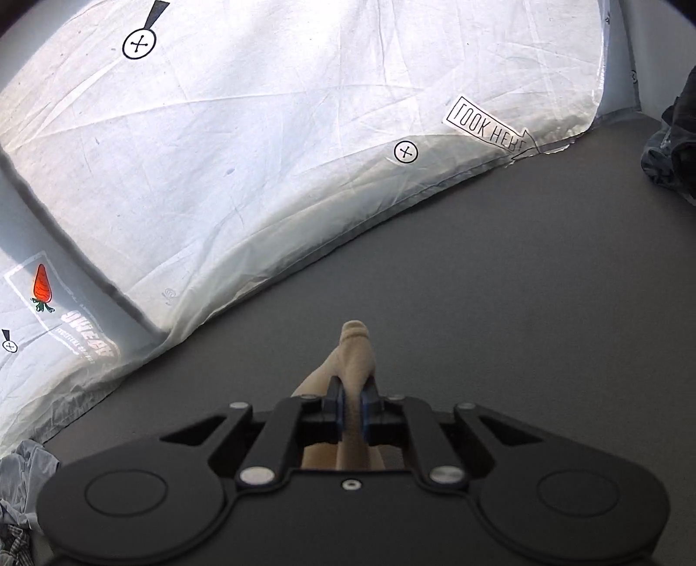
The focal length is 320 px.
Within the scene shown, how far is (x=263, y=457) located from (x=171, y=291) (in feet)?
1.000

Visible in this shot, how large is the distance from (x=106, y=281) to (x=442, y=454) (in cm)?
34.4

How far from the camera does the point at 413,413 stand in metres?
0.085

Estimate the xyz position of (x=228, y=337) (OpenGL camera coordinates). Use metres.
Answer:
(-0.134, -0.036, -0.322)

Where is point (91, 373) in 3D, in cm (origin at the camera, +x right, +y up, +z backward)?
(-36.8, -9.8, -33.1)

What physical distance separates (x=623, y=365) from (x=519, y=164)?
0.927 ft

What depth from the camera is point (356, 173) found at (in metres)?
0.342

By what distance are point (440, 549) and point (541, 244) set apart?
0.968 ft

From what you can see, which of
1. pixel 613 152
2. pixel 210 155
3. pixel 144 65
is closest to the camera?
pixel 144 65

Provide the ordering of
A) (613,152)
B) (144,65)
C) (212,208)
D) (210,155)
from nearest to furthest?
(144,65)
(210,155)
(212,208)
(613,152)

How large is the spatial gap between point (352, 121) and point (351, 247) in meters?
0.135

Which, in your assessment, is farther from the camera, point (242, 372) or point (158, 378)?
point (158, 378)

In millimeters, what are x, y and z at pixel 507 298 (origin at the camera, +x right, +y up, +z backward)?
(125, 3, -246)

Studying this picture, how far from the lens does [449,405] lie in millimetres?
210

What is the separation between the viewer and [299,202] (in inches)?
13.20

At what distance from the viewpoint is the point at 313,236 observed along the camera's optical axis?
0.344m

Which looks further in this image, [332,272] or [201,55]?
[332,272]

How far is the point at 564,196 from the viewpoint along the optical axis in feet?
0.959

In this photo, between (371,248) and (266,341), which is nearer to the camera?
(266,341)

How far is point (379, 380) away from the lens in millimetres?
240

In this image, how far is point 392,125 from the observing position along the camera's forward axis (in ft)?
1.045

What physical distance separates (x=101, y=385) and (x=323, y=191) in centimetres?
38.8

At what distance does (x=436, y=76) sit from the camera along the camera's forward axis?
0.286 metres
